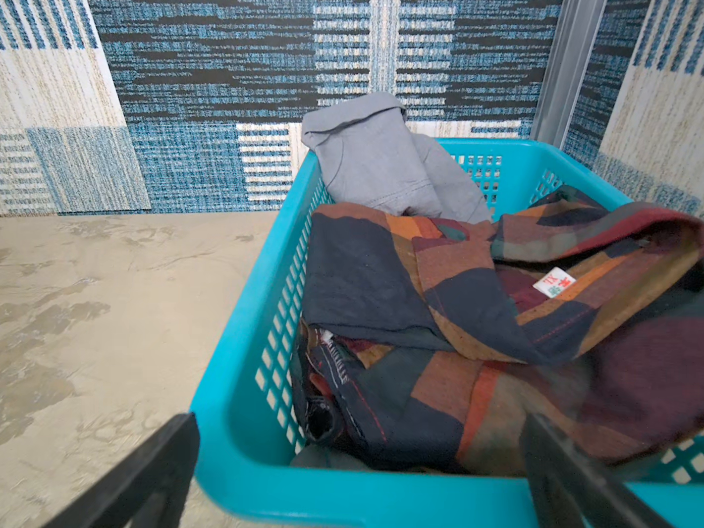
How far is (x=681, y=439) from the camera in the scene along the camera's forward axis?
135 millimetres

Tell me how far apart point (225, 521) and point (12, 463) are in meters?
0.14

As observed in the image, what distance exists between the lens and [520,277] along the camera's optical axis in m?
0.22

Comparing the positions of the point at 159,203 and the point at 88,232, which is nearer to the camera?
the point at 88,232

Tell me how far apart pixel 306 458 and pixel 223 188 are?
413mm

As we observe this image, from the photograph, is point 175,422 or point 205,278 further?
point 205,278

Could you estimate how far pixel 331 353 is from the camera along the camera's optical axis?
0.19m

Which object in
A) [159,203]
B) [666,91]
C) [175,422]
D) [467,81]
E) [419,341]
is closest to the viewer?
[175,422]

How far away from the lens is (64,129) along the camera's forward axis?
0.44m

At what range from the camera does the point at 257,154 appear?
0.47 meters

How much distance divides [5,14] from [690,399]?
0.66m

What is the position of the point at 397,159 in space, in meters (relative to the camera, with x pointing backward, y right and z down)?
(-0.342, 0.047, -0.102)

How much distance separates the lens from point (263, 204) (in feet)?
1.65

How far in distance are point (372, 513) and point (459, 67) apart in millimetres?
460

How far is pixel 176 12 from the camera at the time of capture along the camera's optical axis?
37.6 centimetres

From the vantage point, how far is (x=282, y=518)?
9.5 cm

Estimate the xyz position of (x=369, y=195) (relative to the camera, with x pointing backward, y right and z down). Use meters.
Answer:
(-0.329, 0.018, -0.064)
